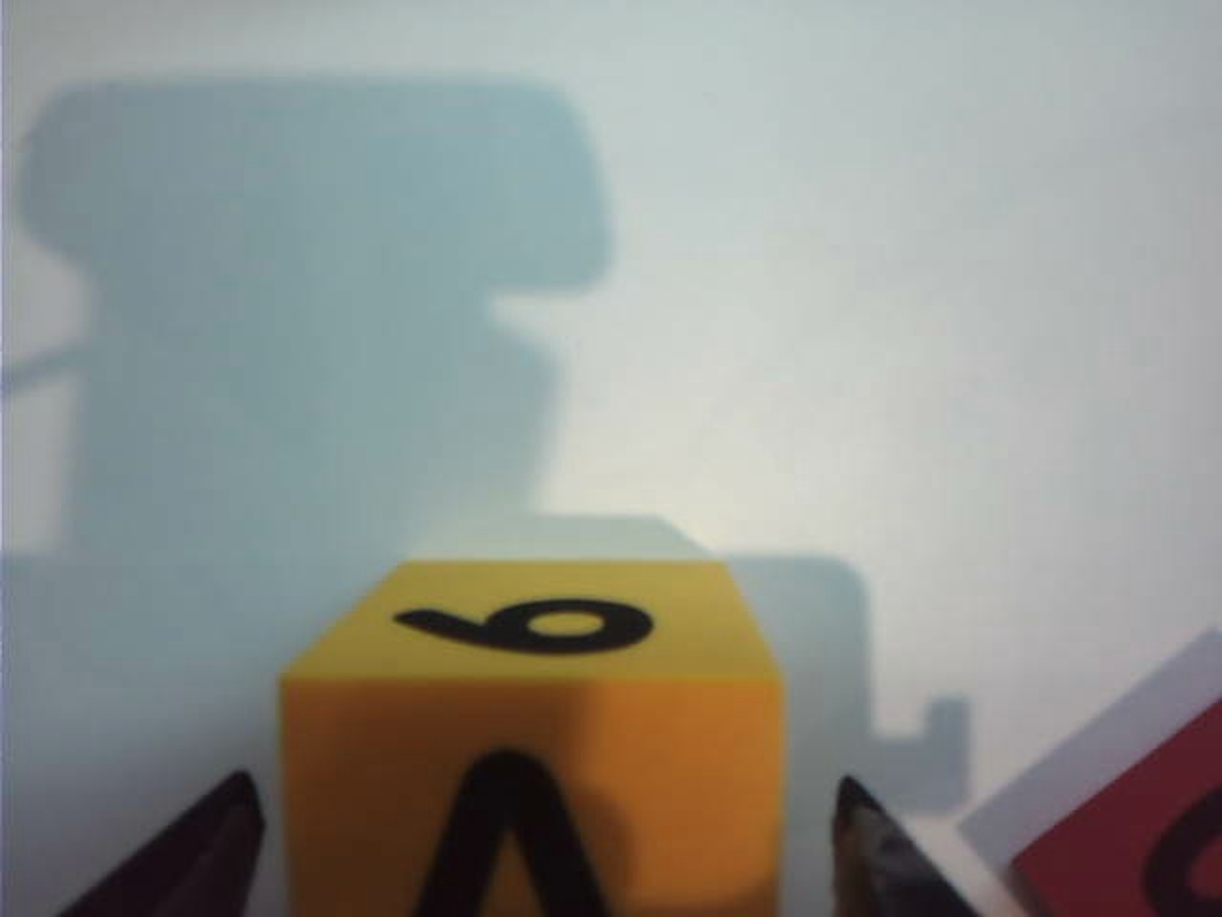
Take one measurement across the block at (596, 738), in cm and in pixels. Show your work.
Physical size ≈ 4.7 cm
Endpoints: (281, 738), (781, 738)
Size in the image = 781 − 281 = 500 px
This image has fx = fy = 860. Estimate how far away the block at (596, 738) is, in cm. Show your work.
Depth = focal length × physical size ÷ size in the image = 860 × 4.7 ÷ 500 = 8.1 cm
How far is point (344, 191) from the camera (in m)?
0.129
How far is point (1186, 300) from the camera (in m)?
0.132
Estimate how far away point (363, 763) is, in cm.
8.2
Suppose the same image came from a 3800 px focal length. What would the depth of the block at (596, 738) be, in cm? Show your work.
Depth = focal length × physical size ÷ size in the image = 3800 × 4.7 ÷ 500 = 35.7 cm
